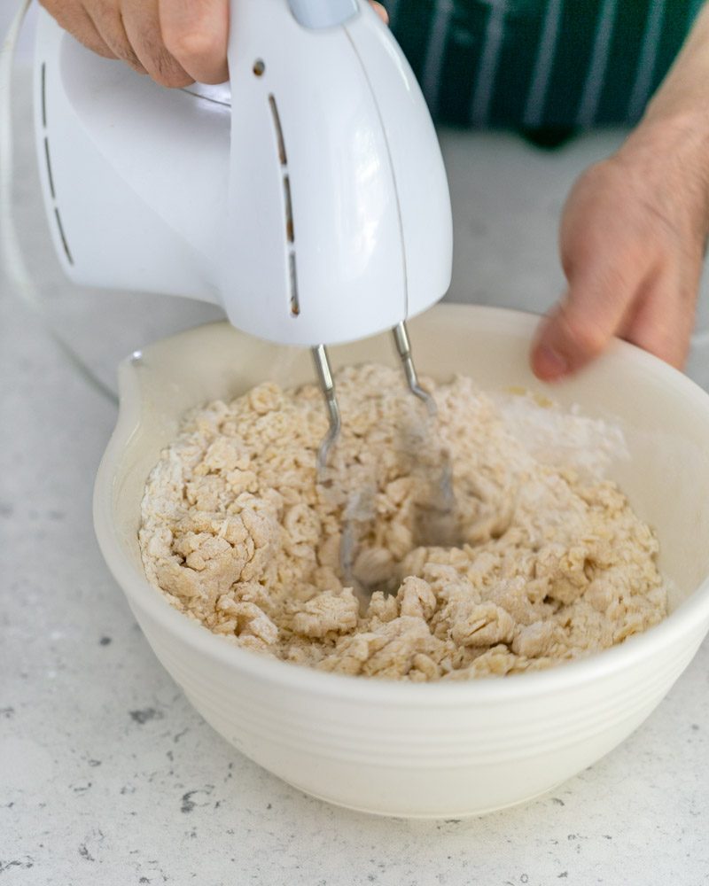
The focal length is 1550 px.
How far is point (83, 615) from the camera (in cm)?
63.8
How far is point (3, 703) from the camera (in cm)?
59.8
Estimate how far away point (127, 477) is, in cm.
57.7
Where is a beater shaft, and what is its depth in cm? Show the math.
Location: (329, 402)
Edge pixels: (323, 345), (323, 470)
Size in the image = 470 − 345 = 125 px
True size ≈ 4.8 cm
Depth = focal length × true size / size in the image = 1550 × 4.8 / 125 = 59.5 cm
